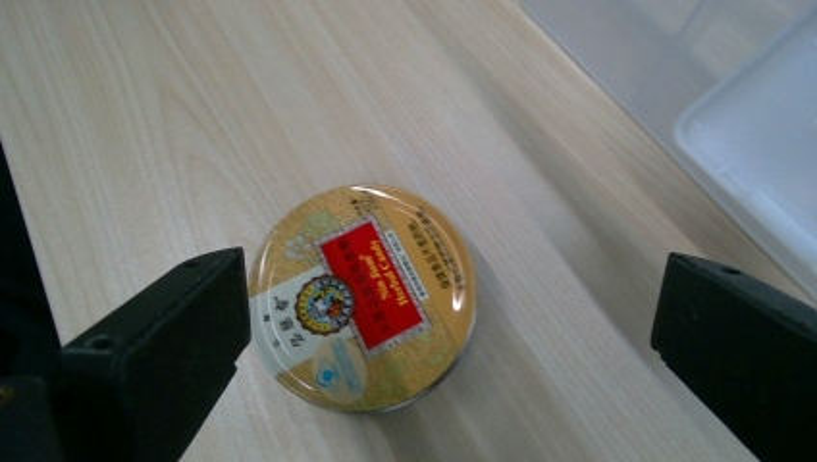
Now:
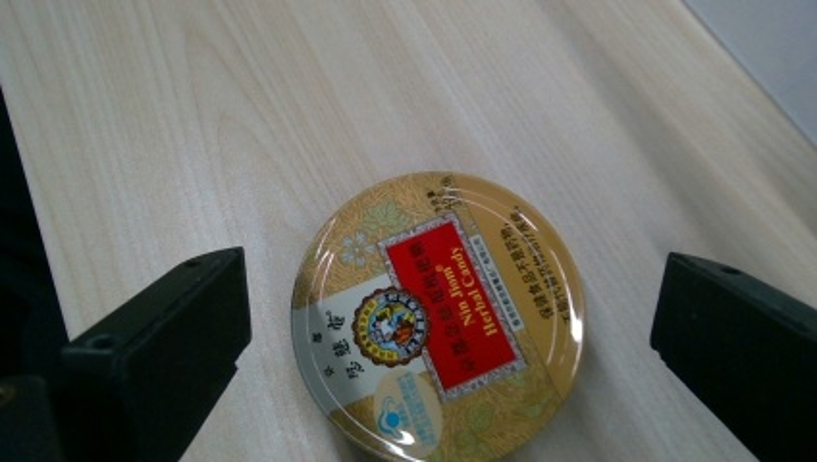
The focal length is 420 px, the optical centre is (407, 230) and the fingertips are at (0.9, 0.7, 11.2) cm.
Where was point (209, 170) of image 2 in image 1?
[180, 200]
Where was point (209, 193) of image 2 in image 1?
[180, 219]
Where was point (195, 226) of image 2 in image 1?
[170, 246]
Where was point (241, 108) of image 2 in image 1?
[207, 149]
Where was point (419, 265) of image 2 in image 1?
[346, 256]
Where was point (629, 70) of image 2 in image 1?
[519, 99]
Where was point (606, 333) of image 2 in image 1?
[500, 295]
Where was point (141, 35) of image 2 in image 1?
[122, 96]
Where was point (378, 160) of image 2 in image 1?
[320, 181]
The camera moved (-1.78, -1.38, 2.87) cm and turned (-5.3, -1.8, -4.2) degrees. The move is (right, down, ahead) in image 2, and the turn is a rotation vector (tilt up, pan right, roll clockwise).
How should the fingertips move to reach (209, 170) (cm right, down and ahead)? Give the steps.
Match in image 1: (180, 200)
Lens distortion: small
Without the rotation = (180, 200) rotated by (5.3, 1.8, 4.2) degrees = (198, 145)
Parallax in y = 145 − 170 = -25 px
Pixels from centre = 145 − 230 = -85 px
Depth = (focal length × move down − pixels from centre × move ahead) ÷ parallax = (420 × (-1.38) − (-85) × 2.87) ÷ (-25) = (-579.6 − (-243.95)) ÷ (-25) = -335.65 ÷ (-25) = 13.4 cm
Right of the camera = (x − centre x) × depth ÷ focal length = (209 − 407) × 13.4 ÷ 420 = -6.3 cm
Down from the camera = (y − centre y) × depth ÷ focal length = (170 − 230) × 13.4 ÷ 420 = -1.9 cm
From the fingertips = (right, down, depth) − fingertips = (-6.3, -1.9, 13.4) − (0.9, 0.7, 11.2) = (-7.2, -2.6, 2.2) cm
Between the fingers? no
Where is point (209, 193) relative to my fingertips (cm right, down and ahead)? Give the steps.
Match in image 1: (180, 219)
Lens distortion: small
Without the rotation = (180, 219) rotated by (5.3, 1.8, 4.2) degrees = (198, 164)
Parallax in y = 164 − 193 = -29 px
Pixels from centre = 164 − 230 = -66 px
Depth = (focal length × move down − pixels from centre × move ahead) ÷ parallax = (420 × (-1.38) − (-66) × 2.87) ÷ (-29) = (-579.6 − (-189.42)) ÷ (-29) = -390.18 ÷ (-29) = 13.5 cm
Right of the camera = (x − centre x) × depth ÷ focal length = (209 − 407) × 13.5 ÷ 420 = -6.4 cm
Down from the camera = (y − centre y) × depth ÷ focal length = (193 − 230) × 13.5 ÷ 420 = -1.2 cm
From the fingertips = (right, down, depth) − fingertips = (-6.4, -1.2, 13.5) − (0.9, 0.7, 11.2) = (-7.3, -1.9, 2.3) cm
Between the fingers? no
